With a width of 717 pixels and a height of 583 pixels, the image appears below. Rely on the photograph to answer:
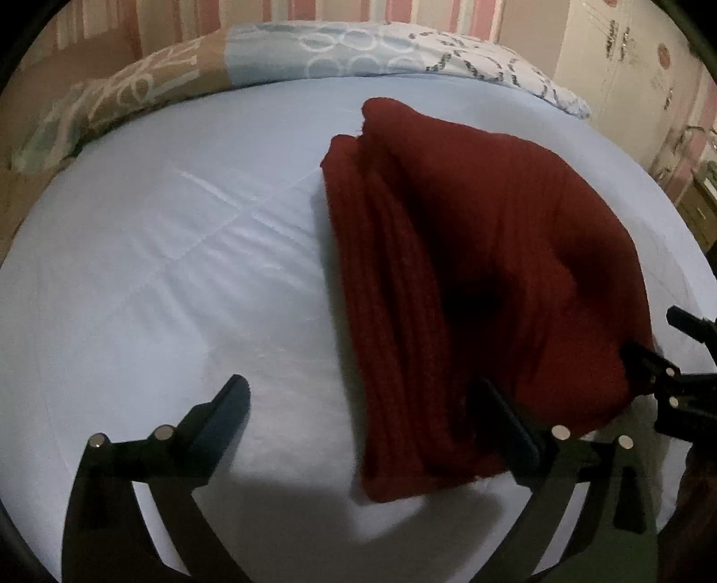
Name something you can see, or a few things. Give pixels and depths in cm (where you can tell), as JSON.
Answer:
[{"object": "dark red ribbed knit garment", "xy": [471, 268], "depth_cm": 10.9}, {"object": "pink-and-cream striped wall", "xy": [358, 9]}, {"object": "pale blue bedsheet", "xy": [157, 292], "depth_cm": 15.6}]

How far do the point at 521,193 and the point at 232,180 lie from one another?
0.24m

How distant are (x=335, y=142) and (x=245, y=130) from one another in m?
0.21

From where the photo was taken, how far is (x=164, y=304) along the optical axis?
0.493ft

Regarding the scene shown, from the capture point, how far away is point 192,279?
6.41 inches

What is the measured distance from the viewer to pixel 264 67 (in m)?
0.47

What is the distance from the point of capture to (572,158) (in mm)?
352

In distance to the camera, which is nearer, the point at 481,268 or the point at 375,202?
the point at 481,268

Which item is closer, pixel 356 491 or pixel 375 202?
pixel 356 491

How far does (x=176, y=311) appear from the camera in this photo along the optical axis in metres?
0.15

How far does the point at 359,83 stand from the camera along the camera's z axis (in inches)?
18.70

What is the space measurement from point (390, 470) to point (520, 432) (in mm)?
56

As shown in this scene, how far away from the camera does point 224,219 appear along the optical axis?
0.20 metres

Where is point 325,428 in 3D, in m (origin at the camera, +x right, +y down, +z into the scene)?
(-0.016, 0.063, 0.118)

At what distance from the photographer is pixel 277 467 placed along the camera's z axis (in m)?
0.10

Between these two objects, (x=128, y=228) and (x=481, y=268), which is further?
(x=128, y=228)

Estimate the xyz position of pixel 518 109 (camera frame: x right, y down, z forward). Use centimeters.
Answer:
(38.9, -45.2, 47.7)

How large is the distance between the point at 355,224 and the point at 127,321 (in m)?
0.17
